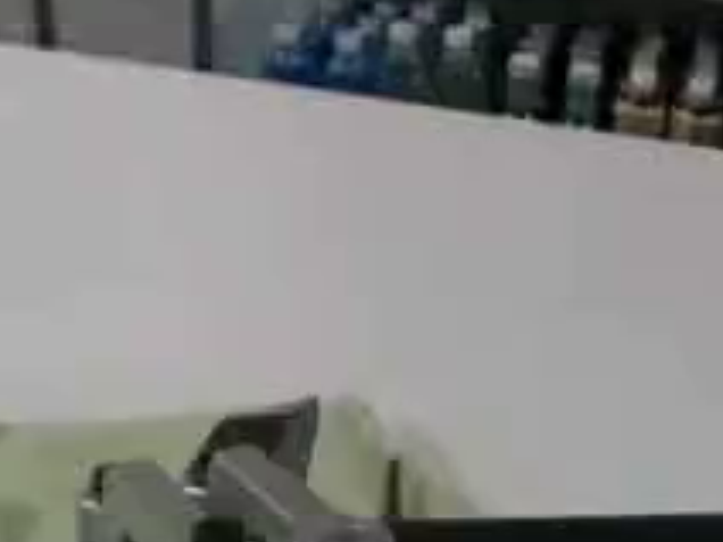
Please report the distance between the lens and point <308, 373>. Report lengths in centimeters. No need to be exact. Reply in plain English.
Roughly 39 cm.
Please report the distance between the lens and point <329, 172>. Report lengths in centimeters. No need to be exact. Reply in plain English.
Roughly 53 cm.
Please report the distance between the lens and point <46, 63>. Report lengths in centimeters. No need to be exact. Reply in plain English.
Roughly 64 cm.
